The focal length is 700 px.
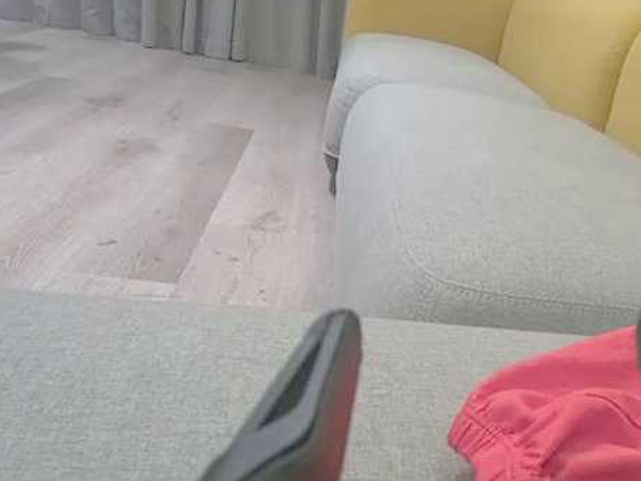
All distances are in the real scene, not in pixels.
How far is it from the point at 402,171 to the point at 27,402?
0.63 meters

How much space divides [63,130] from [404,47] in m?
1.01

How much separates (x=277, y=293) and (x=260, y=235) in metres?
0.26

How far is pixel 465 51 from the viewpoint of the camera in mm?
2440

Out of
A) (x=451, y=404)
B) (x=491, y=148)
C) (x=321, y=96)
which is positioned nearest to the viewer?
(x=451, y=404)

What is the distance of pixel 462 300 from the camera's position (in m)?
0.59

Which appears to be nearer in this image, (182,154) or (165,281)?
(165,281)

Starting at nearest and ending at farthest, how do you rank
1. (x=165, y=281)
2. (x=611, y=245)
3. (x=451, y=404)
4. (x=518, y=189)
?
(x=451, y=404) < (x=611, y=245) < (x=518, y=189) < (x=165, y=281)

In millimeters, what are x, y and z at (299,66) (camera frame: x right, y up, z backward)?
(-90, 866, -3635)

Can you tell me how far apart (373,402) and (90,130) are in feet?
6.20

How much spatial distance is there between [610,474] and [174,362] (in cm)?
21.3

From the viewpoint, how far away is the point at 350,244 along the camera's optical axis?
89.9cm

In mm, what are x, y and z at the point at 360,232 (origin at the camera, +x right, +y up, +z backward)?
(48, 9, -838)

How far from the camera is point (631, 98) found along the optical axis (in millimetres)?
1484

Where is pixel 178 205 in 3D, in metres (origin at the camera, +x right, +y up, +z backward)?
(-0.294, 0.073, -1.621)

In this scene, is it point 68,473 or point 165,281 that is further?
point 165,281

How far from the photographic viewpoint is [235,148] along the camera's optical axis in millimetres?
2130

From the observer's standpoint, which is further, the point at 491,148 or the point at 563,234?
the point at 491,148

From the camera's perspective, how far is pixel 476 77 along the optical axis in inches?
75.29

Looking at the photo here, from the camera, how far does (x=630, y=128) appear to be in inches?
57.32

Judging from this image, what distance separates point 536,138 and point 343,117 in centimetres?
70.5

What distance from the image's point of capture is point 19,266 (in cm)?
126.8

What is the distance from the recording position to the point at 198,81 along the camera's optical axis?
2976 millimetres
